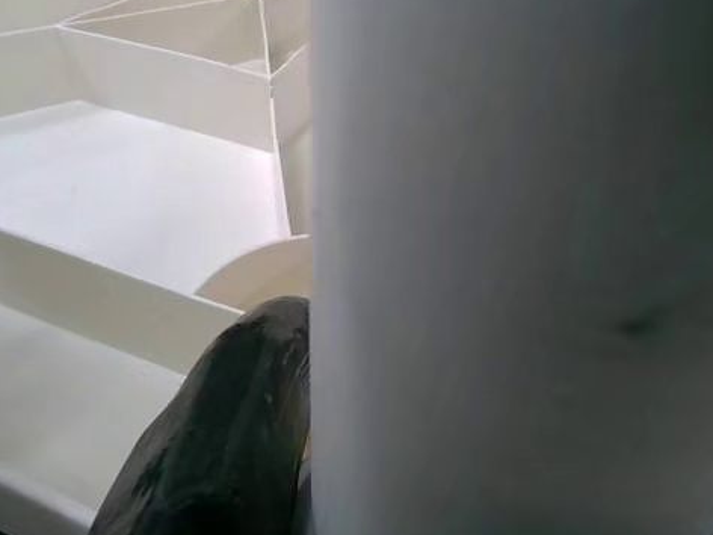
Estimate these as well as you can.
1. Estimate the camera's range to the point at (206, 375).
71 mm.
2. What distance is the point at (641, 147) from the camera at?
43 mm.
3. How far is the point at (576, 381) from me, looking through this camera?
53 mm.
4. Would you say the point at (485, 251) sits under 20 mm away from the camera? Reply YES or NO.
NO.
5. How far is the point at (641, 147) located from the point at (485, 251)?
15 mm.
